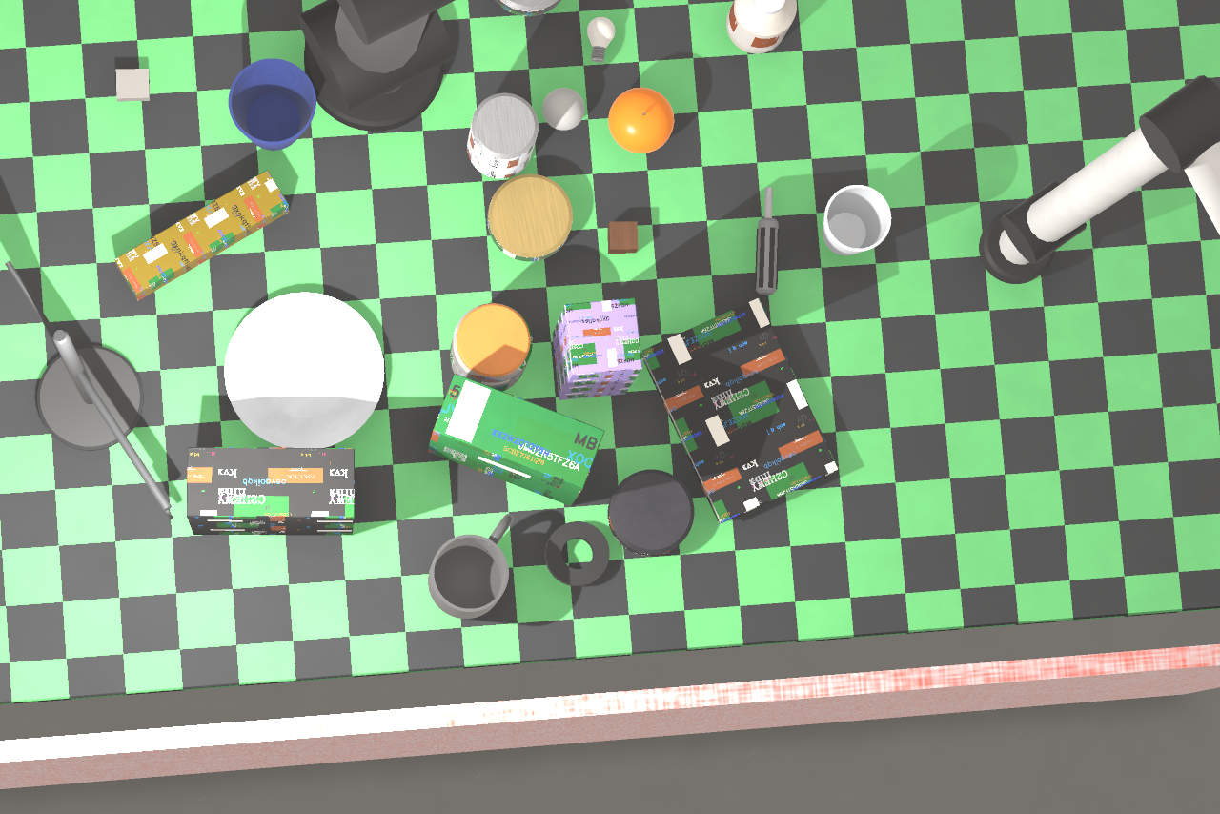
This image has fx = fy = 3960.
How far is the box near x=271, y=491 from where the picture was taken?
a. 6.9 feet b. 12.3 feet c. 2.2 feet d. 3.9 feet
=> b. 12.3 feet
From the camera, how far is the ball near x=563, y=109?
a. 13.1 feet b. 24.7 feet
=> a. 13.1 feet
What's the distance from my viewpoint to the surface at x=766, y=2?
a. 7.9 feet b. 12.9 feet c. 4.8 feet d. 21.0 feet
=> b. 12.9 feet
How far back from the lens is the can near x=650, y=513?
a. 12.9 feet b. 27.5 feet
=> a. 12.9 feet
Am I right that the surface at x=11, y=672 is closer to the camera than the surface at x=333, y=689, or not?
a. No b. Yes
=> b. Yes
